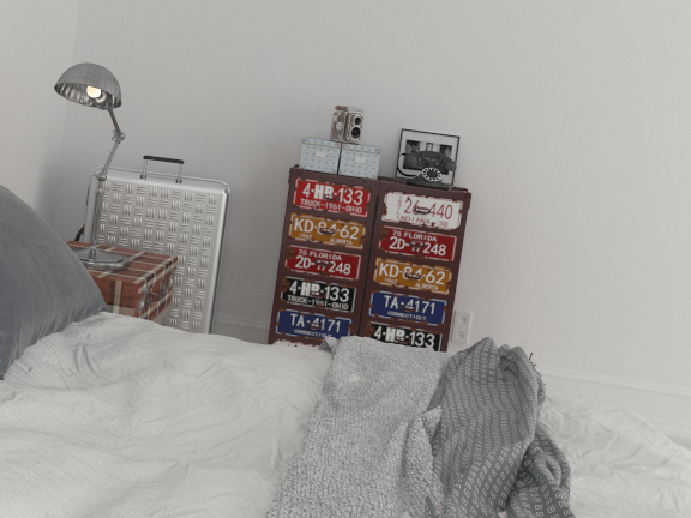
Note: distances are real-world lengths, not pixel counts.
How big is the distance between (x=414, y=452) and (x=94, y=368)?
825 millimetres

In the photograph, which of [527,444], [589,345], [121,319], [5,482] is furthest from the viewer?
[589,345]

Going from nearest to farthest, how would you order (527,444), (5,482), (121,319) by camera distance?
(5,482), (527,444), (121,319)

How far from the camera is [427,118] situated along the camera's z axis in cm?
465

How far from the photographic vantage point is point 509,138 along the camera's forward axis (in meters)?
4.65

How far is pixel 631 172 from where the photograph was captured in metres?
4.65

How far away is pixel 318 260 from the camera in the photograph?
447 centimetres

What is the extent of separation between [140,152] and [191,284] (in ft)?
2.20

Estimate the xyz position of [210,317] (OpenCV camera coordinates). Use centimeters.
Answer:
(-58, 25, 457)

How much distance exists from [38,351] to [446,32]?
270 cm

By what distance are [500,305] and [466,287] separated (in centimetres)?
17

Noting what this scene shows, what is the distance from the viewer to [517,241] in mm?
4711

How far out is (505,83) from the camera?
461 cm

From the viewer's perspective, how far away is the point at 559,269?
4.72 m

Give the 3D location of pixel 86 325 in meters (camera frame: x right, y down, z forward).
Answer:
(-0.69, 0.18, 2.83)

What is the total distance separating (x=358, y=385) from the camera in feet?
8.61

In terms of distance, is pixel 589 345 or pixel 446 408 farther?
pixel 589 345

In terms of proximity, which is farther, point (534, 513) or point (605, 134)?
point (605, 134)

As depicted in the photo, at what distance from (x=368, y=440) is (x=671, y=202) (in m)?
2.88

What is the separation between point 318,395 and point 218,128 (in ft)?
7.84

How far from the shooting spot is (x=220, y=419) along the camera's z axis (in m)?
2.33

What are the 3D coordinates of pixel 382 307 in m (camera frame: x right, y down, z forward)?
(0.15, 0.20, 4.49)

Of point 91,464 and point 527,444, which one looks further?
point 527,444
